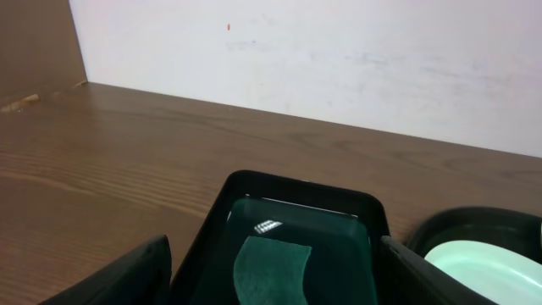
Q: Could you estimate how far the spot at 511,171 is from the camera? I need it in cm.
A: 50.4cm
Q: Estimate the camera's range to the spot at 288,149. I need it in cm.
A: 48.6cm
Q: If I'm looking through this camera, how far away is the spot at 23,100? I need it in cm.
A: 51.8cm
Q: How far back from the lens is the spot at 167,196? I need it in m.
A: 0.352m
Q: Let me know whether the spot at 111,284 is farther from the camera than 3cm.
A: Yes
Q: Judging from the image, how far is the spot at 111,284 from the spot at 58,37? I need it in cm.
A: 69.0cm
